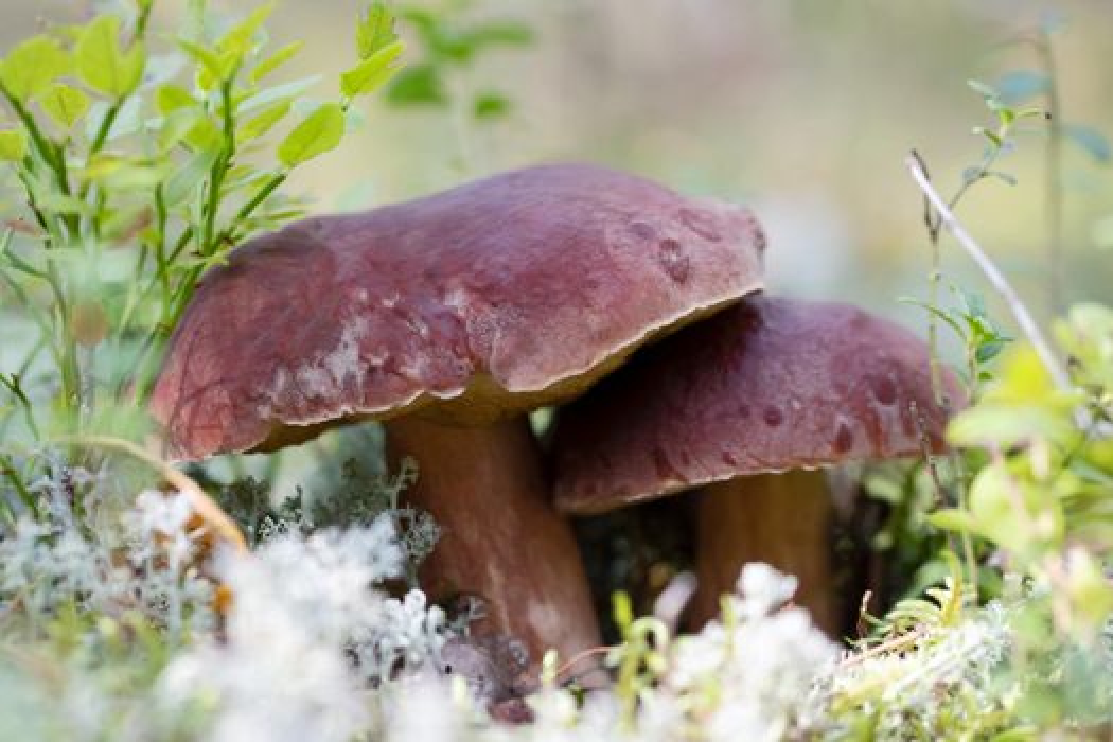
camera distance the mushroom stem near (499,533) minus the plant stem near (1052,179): -0.127 meters
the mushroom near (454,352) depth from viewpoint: 0.391 meters
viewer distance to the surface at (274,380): 0.389 meters
